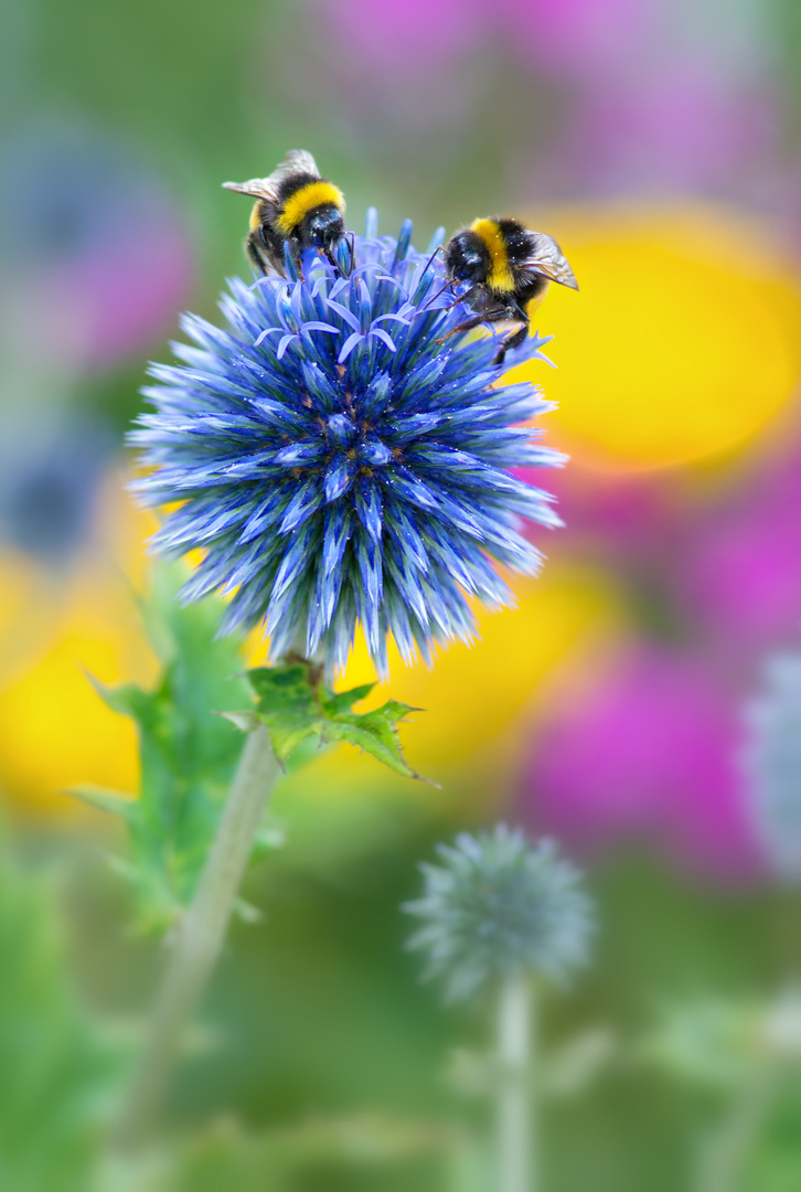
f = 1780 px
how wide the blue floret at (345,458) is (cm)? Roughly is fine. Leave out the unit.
4

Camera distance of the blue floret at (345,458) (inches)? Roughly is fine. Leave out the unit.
7

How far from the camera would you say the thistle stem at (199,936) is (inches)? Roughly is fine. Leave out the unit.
7

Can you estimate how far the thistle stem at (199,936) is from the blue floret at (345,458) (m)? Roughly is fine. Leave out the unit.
0.05

